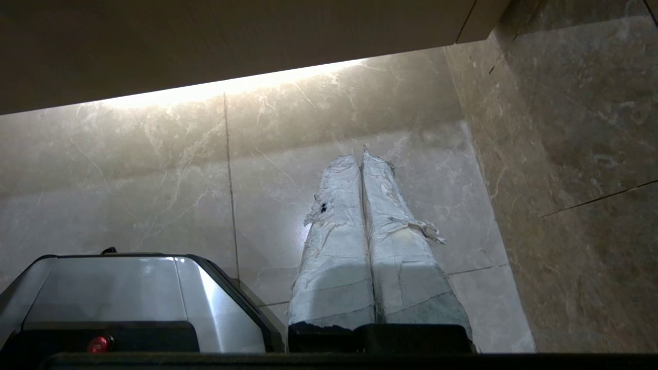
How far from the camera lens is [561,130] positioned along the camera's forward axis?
1.608 feet

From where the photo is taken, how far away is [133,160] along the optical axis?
0.779m

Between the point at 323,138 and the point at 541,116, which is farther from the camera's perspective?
the point at 323,138

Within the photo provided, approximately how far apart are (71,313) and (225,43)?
45.7 centimetres

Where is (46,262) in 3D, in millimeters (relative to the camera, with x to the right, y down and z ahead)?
(-425, 115, 479)

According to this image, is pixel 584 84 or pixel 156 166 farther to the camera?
pixel 156 166

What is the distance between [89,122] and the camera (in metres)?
0.810

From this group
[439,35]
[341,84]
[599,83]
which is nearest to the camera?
[599,83]

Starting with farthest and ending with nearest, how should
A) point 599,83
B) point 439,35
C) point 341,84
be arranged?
1. point 341,84
2. point 439,35
3. point 599,83

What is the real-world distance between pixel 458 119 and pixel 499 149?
16.7cm

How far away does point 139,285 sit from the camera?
47.0cm

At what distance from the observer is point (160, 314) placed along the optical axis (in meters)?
0.460

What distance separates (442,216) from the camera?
73.9 cm

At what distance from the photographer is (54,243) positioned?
2.371 feet

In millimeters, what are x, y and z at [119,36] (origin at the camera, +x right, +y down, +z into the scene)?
(-300, -211, 456)

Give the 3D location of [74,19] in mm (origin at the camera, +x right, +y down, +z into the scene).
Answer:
(-332, -214, 417)

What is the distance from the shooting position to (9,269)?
700mm

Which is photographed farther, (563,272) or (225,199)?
(225,199)

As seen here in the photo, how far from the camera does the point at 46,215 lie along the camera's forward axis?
741 millimetres

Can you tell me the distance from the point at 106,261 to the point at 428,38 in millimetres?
648

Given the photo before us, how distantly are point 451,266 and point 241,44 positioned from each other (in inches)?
23.49

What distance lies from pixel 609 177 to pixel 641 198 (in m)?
0.047

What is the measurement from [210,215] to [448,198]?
1.782ft
